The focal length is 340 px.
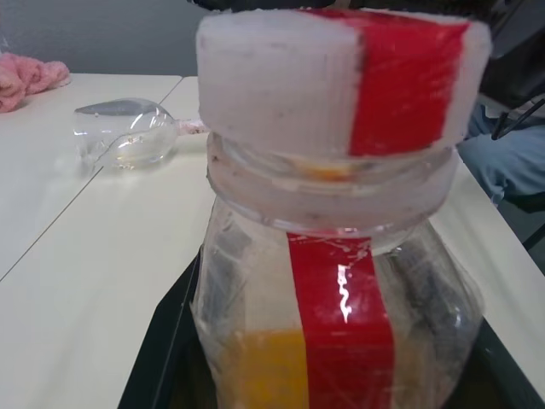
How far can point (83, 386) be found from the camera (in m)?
0.183

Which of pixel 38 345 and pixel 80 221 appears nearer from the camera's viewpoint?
pixel 38 345

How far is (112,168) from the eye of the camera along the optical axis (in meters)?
0.368

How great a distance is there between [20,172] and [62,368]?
26.4 cm

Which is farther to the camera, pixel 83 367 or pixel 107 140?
pixel 107 140

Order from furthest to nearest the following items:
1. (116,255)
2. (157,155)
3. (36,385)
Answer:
(157,155)
(116,255)
(36,385)

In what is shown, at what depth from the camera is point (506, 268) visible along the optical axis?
256mm

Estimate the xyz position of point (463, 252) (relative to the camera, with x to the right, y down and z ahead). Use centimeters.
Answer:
(15.5, 3.9, 27.0)

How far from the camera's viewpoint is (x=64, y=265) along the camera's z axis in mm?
254

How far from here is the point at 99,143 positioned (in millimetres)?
363

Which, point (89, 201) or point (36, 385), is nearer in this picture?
point (36, 385)

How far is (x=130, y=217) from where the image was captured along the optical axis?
0.302 meters

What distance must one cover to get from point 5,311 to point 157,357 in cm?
23.3

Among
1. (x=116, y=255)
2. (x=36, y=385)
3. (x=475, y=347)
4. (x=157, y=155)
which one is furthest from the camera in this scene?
(x=157, y=155)

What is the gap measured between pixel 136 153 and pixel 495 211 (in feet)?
1.212

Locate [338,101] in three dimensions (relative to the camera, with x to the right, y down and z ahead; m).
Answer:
(0.020, -0.031, 0.100)

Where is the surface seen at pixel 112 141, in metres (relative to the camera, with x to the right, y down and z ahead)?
(-0.173, -0.068, 0.361)

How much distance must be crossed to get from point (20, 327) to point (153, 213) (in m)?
0.128

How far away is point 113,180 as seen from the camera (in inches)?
13.75

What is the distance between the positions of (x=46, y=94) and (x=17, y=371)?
0.524 meters

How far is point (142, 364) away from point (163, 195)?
0.940ft

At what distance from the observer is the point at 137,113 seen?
35.2 centimetres

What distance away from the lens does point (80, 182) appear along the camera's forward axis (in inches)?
13.65
